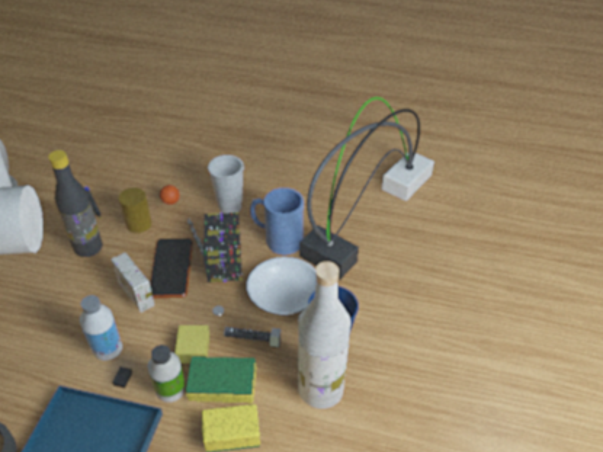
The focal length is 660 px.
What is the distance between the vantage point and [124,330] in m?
1.183

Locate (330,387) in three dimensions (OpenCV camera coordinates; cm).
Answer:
(4.6, 25.5, 103.1)

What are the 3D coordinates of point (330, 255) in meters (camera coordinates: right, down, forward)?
(0.055, 0.056, 1.253)

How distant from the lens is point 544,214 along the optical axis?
1.409 metres

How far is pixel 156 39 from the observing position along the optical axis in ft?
6.260

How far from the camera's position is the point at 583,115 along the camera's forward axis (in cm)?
166.4

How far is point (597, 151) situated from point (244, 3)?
1.121m

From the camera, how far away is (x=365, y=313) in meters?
1.216

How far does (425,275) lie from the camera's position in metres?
1.283

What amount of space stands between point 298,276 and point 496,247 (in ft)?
1.344

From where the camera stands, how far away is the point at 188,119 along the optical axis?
163.9 centimetres

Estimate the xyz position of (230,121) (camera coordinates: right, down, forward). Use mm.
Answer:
(-174, -255, 1636)

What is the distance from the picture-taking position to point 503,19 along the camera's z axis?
2005mm

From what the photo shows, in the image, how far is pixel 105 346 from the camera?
3.647ft
